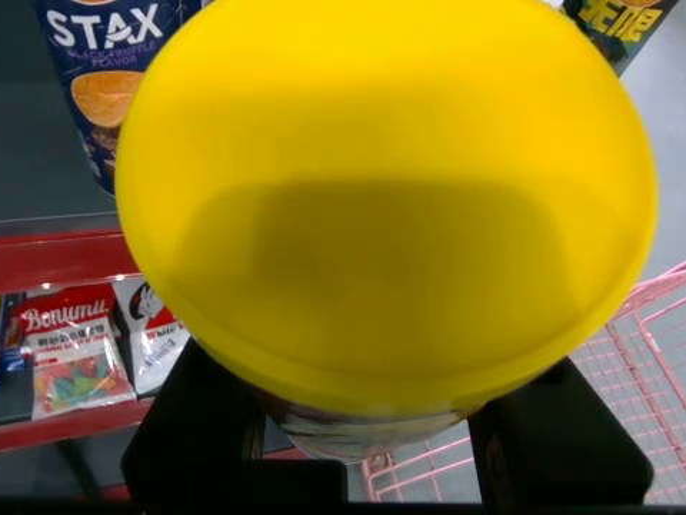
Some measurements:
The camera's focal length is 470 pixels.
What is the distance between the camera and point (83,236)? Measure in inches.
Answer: 11.7 in
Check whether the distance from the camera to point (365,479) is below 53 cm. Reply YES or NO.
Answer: NO
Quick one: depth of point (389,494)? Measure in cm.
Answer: 105.8 cm
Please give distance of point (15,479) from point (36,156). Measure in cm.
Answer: 87.5 cm
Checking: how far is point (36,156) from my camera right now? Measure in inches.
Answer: 12.7 in
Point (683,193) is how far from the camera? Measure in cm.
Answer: 198.3 cm
